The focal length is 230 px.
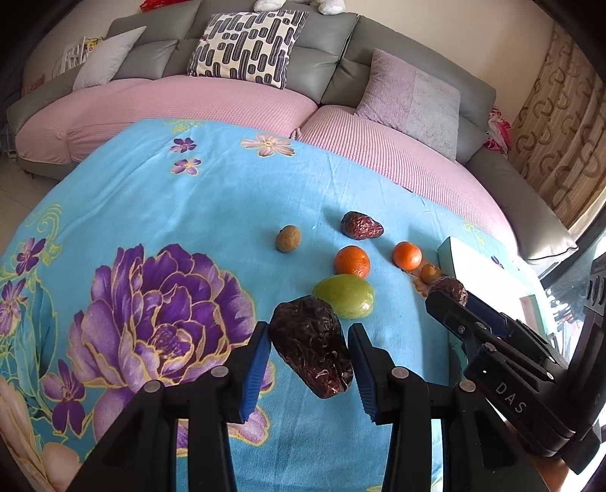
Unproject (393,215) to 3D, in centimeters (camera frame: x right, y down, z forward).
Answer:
(12.8, -7.7, 32.3)

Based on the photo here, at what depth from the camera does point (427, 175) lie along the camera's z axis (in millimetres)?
471

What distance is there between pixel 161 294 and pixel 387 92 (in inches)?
32.89

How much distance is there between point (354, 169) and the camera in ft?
1.191

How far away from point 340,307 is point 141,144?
1.202 ft

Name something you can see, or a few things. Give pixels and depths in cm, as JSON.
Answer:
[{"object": "blue flowered cloth", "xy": [212, 211], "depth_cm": 22.6}, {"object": "dark wrinkled date", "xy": [311, 356], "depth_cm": 10.2}]

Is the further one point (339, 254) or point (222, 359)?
point (339, 254)

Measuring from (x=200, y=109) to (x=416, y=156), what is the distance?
55.2 centimetres

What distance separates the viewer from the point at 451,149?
0.643 m

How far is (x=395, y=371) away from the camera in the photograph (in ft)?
0.243

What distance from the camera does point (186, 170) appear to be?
0.250m

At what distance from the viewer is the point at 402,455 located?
1.57 inches

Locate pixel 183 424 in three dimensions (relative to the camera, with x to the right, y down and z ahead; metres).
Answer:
(-0.082, 0.104, 0.112)

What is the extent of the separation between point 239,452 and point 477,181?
98.4cm

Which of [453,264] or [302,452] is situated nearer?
[302,452]

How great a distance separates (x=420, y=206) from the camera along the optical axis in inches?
14.47

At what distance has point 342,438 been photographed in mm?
136
